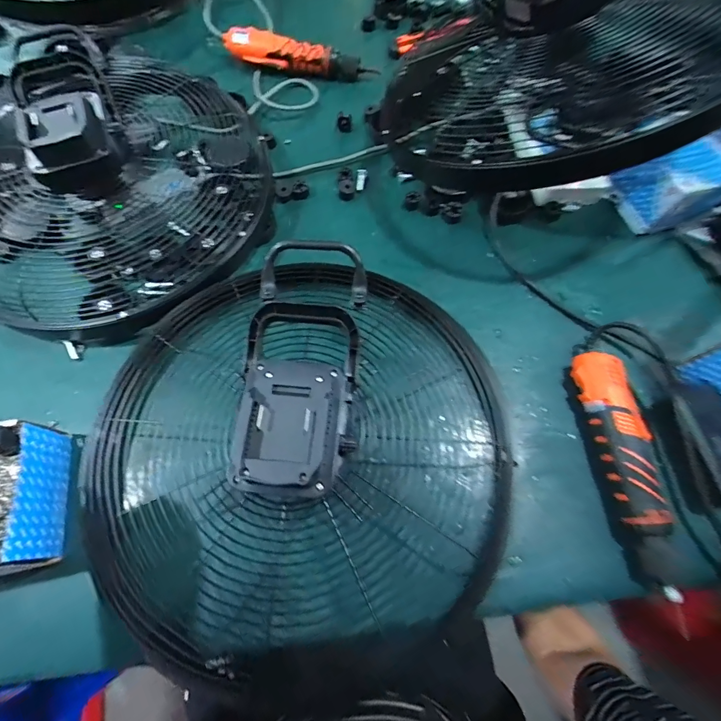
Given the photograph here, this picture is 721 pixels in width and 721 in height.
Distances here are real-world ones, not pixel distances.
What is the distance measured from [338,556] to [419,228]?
0.434 metres

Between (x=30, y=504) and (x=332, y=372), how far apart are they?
310mm

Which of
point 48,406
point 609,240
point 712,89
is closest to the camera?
point 712,89

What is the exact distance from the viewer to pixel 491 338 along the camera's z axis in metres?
0.469

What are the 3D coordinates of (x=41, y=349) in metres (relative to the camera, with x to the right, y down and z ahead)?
(-0.389, -0.013, 0.463)

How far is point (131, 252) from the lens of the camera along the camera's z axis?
0.523 m

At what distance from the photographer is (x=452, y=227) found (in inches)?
21.27

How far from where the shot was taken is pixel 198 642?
34.9 centimetres

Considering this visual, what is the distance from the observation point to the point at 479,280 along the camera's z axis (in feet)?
1.667

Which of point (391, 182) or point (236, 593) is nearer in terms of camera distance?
point (236, 593)

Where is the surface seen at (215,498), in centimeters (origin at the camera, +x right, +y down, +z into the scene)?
(-15.1, 14.4, 39.7)

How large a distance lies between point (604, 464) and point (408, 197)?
42.6cm

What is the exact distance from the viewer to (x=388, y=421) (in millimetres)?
440

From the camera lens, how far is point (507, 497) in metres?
0.404

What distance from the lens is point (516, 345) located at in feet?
1.530

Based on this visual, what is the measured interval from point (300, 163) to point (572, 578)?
25.22 inches

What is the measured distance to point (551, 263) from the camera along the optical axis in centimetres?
49.8

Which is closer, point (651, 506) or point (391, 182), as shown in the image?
point (651, 506)

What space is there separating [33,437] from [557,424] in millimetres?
547

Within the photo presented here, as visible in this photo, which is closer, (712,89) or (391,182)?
(712,89)

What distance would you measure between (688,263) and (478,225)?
0.277 metres

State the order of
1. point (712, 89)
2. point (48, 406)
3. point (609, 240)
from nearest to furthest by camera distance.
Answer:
1. point (712, 89)
2. point (48, 406)
3. point (609, 240)

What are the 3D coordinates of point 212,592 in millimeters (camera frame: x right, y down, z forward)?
(-144, 225, 370)
